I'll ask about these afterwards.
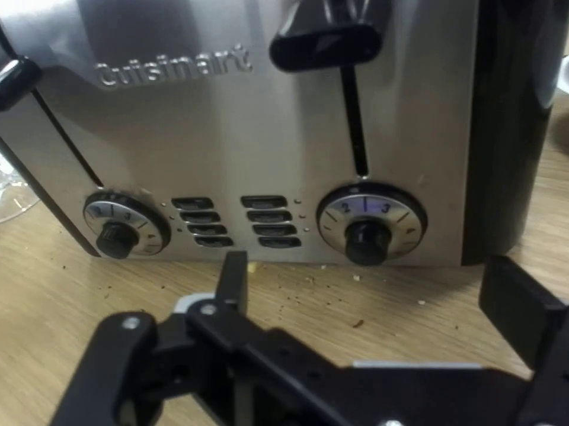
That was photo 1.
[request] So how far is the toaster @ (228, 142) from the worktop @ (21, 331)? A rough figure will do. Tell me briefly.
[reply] Estimated: 20 centimeters.
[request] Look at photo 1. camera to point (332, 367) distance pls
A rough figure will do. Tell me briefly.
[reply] About 9 centimeters.
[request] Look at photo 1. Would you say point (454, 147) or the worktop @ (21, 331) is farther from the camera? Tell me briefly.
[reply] Farther: the worktop @ (21, 331)
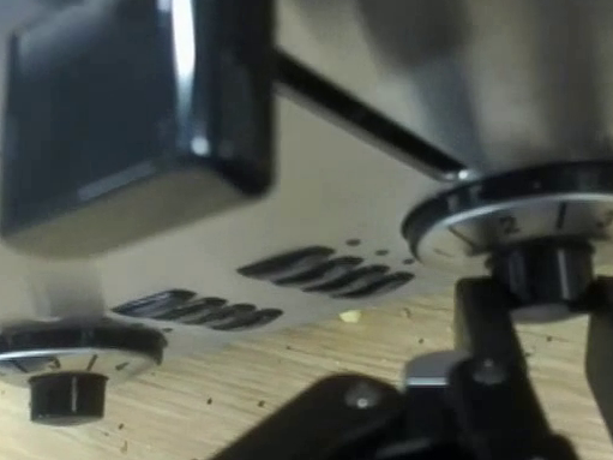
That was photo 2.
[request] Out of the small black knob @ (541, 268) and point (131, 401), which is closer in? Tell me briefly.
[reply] The small black knob @ (541, 268) is nearer the lens.
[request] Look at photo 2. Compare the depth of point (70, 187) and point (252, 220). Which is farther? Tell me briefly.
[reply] Point (252, 220) is the more distant one.
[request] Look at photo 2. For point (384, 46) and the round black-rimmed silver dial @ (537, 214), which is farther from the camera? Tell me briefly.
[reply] The round black-rimmed silver dial @ (537, 214) is more distant.
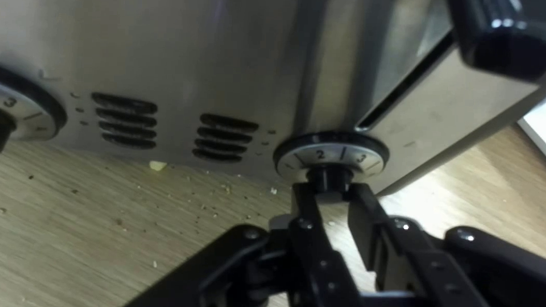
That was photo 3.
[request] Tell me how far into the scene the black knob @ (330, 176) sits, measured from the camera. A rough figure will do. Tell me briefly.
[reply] Depth: 15 centimeters.
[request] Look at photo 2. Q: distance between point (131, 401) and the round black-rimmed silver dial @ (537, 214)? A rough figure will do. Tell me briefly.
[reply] My estimate is 19 centimeters.
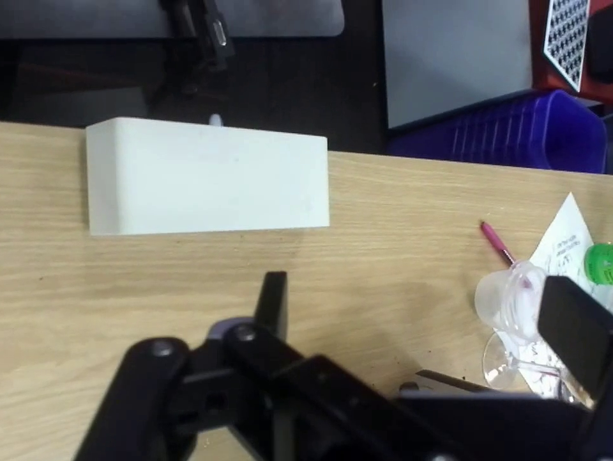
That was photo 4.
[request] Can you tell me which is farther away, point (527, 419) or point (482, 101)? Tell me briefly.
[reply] That's point (482, 101).
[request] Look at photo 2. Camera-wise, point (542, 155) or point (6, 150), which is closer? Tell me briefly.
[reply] It looks like point (6, 150) is nearer.
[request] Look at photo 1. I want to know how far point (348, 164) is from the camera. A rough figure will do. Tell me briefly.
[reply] About 18 centimeters.
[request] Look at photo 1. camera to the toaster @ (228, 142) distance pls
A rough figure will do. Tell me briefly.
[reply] I'd estimate 19 centimeters.
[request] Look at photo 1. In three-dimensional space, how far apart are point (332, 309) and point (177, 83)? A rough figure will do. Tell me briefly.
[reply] About 14 centimeters apart.
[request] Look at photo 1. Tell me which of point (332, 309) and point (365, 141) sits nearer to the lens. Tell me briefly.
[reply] point (365, 141)
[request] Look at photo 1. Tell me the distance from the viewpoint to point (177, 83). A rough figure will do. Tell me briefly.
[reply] Maybe 17 centimeters.
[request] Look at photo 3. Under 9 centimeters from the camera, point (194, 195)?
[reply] Nope.
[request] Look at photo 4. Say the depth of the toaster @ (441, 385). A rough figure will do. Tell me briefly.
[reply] I'd say 46 centimeters.
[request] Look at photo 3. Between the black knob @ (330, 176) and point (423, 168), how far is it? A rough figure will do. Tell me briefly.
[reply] Estimated: 4 centimeters.
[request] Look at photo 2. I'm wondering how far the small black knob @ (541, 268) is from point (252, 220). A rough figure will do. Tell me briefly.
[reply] The distance is about 5 centimeters.
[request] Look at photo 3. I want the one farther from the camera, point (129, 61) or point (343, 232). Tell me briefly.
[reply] Point (343, 232) is the more distant one.
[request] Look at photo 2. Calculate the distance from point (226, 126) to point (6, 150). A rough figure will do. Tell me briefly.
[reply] Best guess: 3 centimeters.
